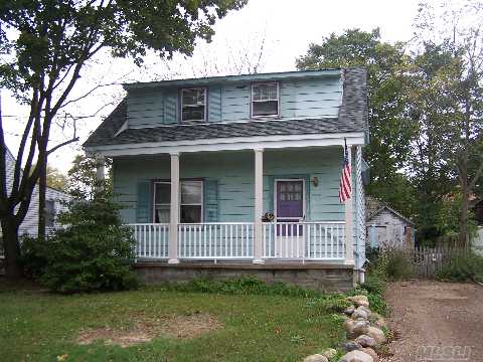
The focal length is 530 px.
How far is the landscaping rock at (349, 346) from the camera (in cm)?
712.3
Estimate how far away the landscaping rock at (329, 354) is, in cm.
677.0
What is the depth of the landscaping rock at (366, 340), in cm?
746.1
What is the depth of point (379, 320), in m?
9.19
